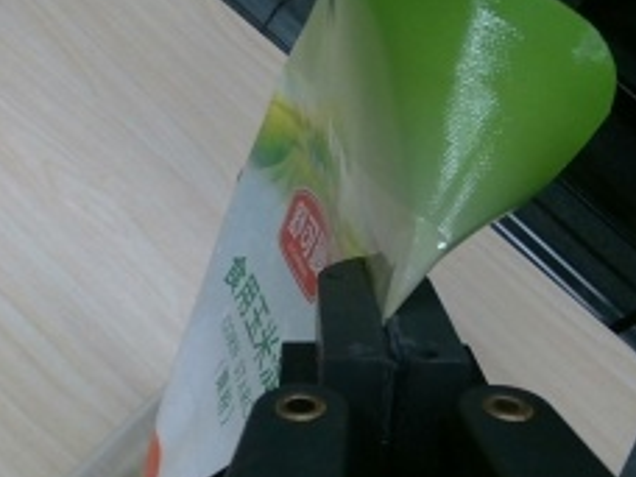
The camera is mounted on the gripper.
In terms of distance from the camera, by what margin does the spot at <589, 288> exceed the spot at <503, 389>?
Approximately 109 centimetres

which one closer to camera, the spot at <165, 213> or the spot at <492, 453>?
The spot at <492, 453>

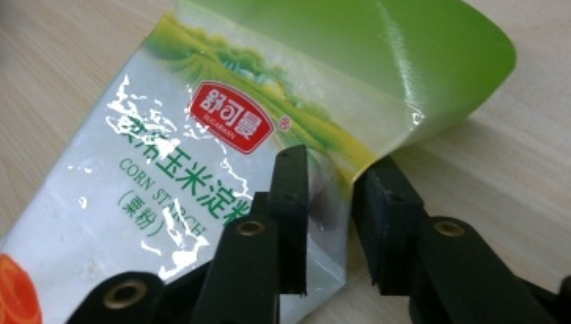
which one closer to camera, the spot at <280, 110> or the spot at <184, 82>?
The spot at <280, 110>

